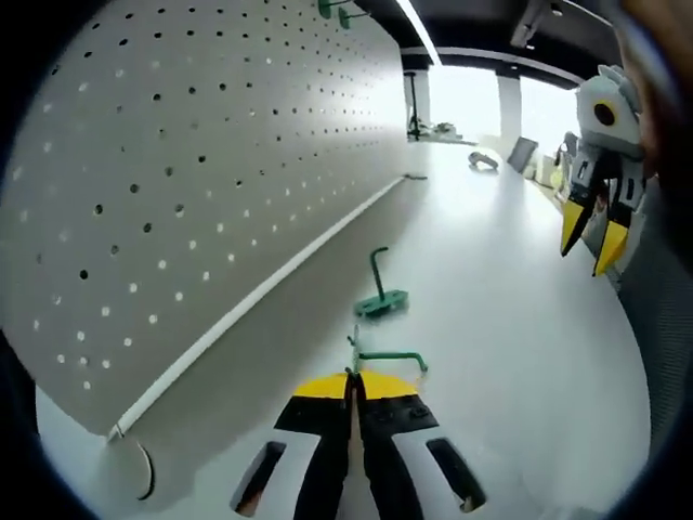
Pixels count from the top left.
In the actual world, the surface at column 436, row 82 is how far from the surface at column 410, row 160 (cm)? Reply in plain English. The actual distance between the surface at column 436, row 82 and the surface at column 410, row 160 is close to 520.6 centimetres.
Find the depth of the surface at column 232, row 338. (in cm) Reply in plain English. The surface at column 232, row 338 sits 15.6 centimetres from the camera.
Note to self: check how much farther the surface at column 436, row 82 is from the camera than the surface at column 511, row 429. (in cm) Reply in plain English. Subtracting the depth of the surface at column 511, row 429 from that of the surface at column 436, row 82 gives 373.4 centimetres.
Let me know the depth of the surface at column 491, row 143. (in cm) Reply in plain English. Measured from the camera, the surface at column 491, row 143 is 402.5 centimetres away.
is the camera less than 33 centimetres away from the surface at column 410, row 160 no
